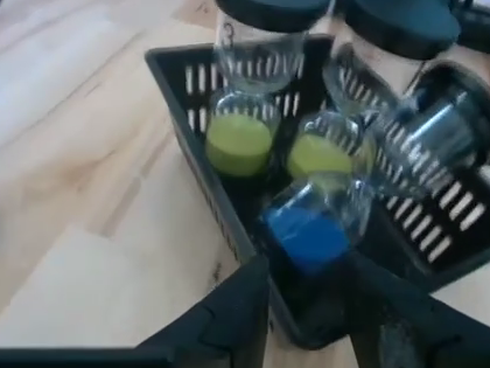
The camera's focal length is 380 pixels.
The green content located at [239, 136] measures 3.1 centimetres across.
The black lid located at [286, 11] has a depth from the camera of 13.1 centimetres.
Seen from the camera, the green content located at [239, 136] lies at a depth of 17.9 centimetres.
